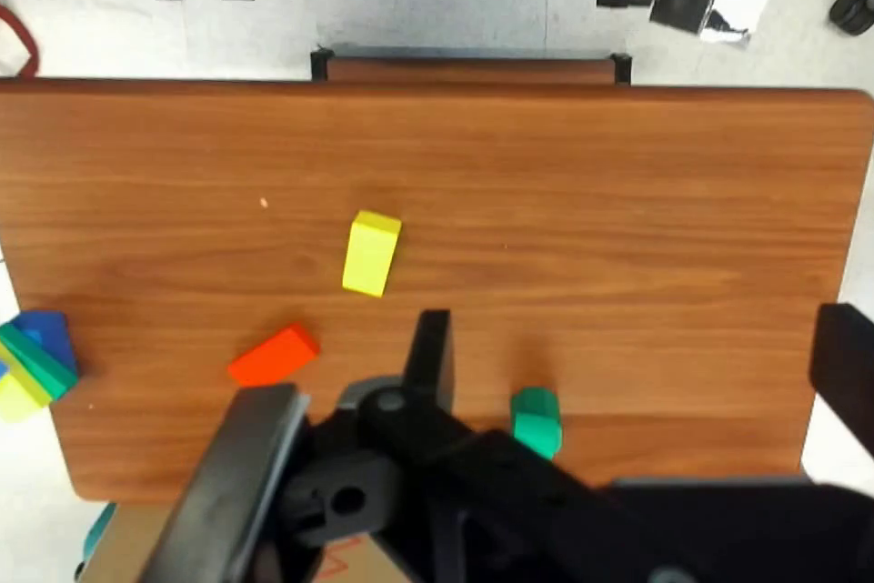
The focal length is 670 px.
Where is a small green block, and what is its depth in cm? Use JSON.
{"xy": [541, 417], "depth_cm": 47.4}
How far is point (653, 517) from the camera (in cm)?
8.3
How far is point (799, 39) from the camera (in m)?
1.173
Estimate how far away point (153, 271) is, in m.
0.475
